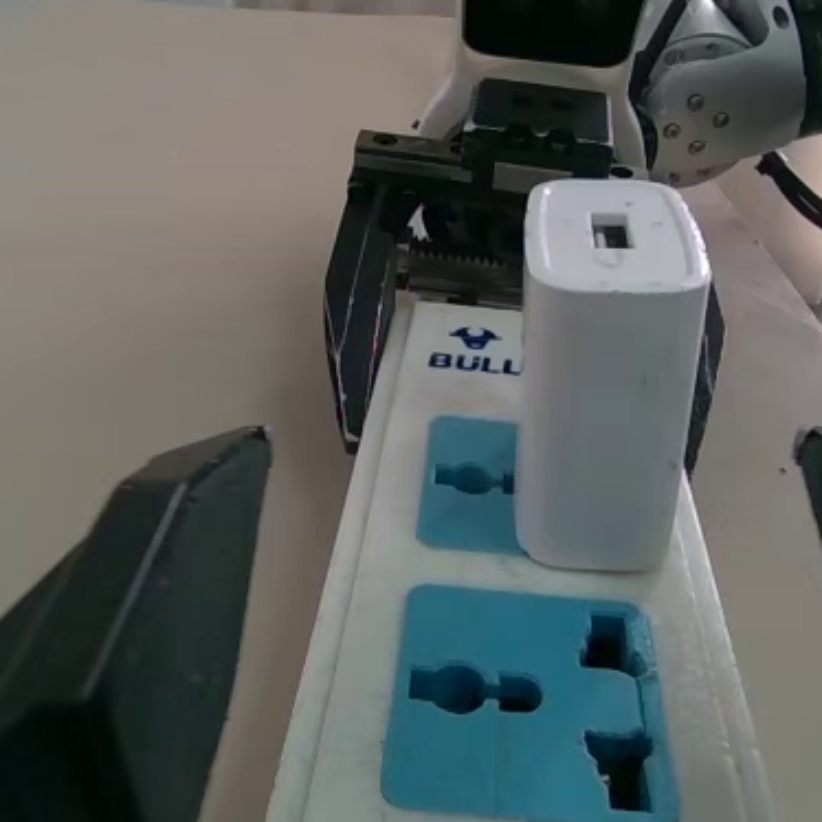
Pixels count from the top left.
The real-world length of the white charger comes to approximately 6 cm.
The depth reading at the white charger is 12 cm.
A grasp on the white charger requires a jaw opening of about 2 cm.
